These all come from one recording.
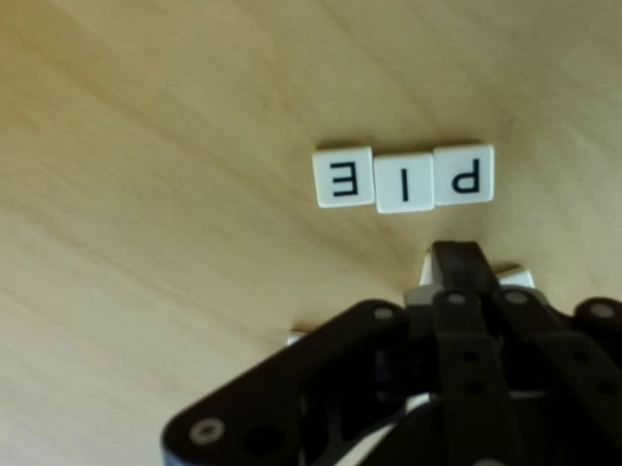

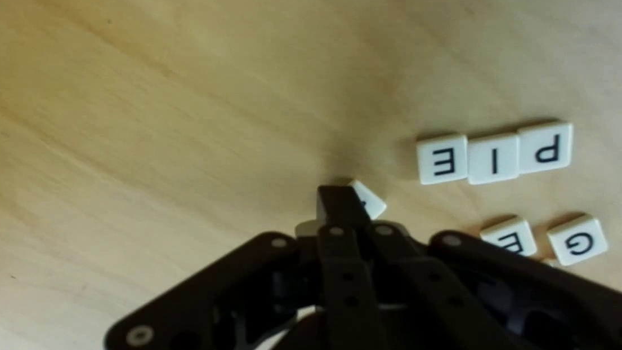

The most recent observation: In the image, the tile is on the right.
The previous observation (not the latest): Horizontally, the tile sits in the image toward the right.
